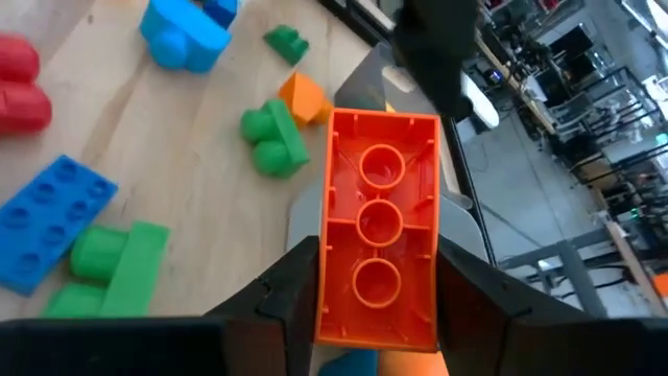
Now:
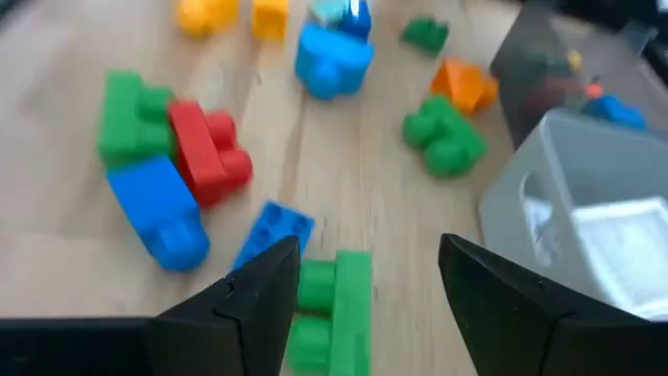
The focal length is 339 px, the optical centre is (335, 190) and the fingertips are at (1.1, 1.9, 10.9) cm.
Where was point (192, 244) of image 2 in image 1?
out of view
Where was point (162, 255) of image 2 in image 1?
out of view
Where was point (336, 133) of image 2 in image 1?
[171, 106]
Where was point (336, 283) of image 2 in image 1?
[122, 253]
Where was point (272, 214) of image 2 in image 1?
[65, 170]
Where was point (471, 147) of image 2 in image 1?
[296, 155]
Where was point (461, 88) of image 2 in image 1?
[301, 103]
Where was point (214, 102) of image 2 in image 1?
[16, 25]
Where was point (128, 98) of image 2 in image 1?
out of view
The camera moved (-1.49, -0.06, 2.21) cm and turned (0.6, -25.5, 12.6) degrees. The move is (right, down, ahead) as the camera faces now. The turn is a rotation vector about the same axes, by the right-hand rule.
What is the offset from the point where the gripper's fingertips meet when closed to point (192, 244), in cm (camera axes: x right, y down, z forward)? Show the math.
Same point in image 1: out of view, so can't triangulate
Depth by eye ≈ 17.2 cm
Right of the camera = (x − centre x) × depth ÷ focal length = (192 − 335) × 17.2 ÷ 339 = -7.3 cm
Down from the camera = (y − centre y) × depth ÷ focal length = (244 − 190) × 17.2 ÷ 339 = 2.7 cm
Offset = (right, down, depth) − fingertips = (-7.3, 2.7, 17.2) − (1.1, 1.9, 10.9) = (-8.4, 0.8, 6.3) cm
Would closing now pinch that exact spot? no
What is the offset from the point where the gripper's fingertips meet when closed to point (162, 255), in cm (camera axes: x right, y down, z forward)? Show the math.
Same point in image 1: out of view, so can't triangulate
Depth by eye ≈ 16.8 cm
Right of the camera = (x − centre x) × depth ÷ focal length = (162 − 335) × 16.8 ÷ 339 = -8.6 cm
Down from the camera = (y − centre y) × depth ÷ focal length = (255 − 190) × 16.8 ÷ 339 = 3.2 cm
Offset = (right, down, depth) − fingertips = (-8.6, 3.2, 16.8) − (1.1, 1.9, 10.9) = (-9.7, 1.3, 5.9) cm
Would closing now pinch that exact spot? no
